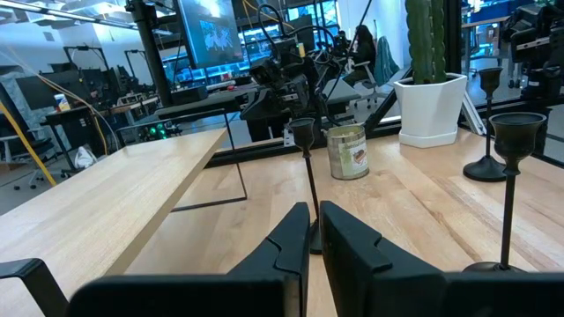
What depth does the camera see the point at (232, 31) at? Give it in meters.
1.411 m from the camera.

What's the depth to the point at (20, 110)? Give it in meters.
Looks like 3.315 m.

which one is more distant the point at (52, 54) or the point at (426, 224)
the point at (52, 54)

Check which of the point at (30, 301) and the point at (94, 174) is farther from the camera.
The farther one is the point at (94, 174).

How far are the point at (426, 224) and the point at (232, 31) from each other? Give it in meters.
Roughly 1.341 m in a straight line.

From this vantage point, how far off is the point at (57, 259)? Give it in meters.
0.188 m from the camera.

